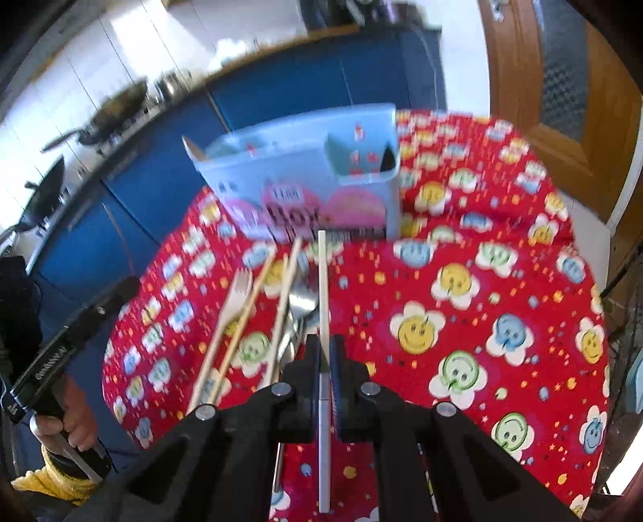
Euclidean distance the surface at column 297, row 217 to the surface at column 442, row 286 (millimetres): 143
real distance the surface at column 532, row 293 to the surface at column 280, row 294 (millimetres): 219
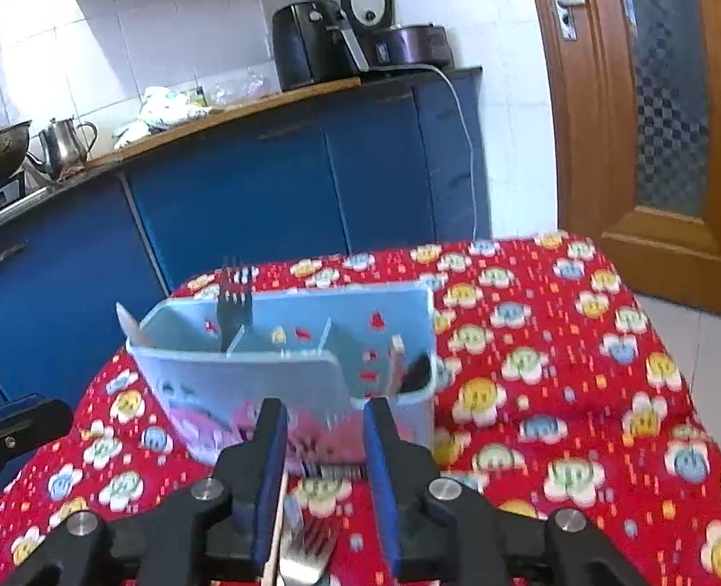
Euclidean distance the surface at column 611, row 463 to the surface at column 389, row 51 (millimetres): 1376
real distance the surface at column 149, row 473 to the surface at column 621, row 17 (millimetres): 1484
